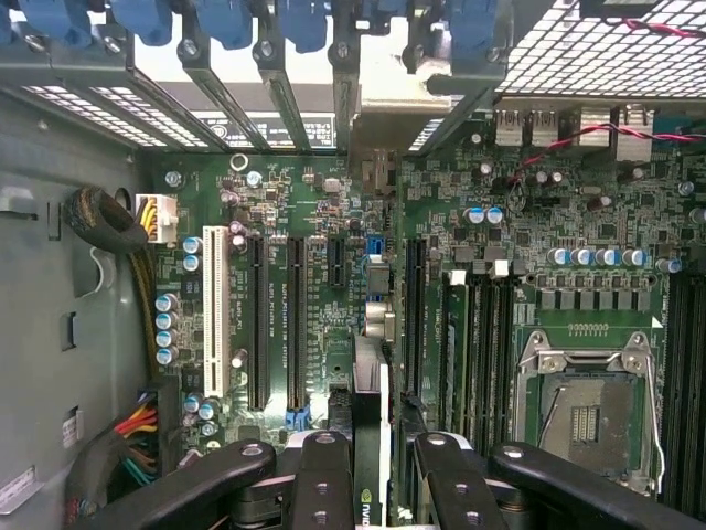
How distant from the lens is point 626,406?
0.771 feet

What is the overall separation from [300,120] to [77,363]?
0.133 meters

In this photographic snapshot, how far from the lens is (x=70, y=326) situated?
0.558 ft

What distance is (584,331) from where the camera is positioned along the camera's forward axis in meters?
0.233

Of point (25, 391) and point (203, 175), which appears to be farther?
point (203, 175)

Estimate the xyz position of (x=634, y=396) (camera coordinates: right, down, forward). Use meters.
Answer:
(0.155, 0.069, 0.235)

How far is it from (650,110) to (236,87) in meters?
0.186

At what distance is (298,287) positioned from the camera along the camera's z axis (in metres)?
0.227

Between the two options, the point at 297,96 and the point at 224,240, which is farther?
the point at 224,240

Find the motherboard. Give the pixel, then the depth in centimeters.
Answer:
(320, 200), 22.7 centimeters

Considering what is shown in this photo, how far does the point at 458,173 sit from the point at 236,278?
0.128m

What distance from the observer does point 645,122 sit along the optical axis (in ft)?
0.651

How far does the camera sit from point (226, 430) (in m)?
0.232

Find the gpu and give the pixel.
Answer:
[372,387]

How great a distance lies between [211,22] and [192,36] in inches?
0.44

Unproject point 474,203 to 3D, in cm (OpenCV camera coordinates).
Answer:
(6.5, -3.5, 22.9)

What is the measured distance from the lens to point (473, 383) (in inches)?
9.14

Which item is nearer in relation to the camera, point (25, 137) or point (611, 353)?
point (25, 137)

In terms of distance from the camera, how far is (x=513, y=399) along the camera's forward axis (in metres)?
0.233
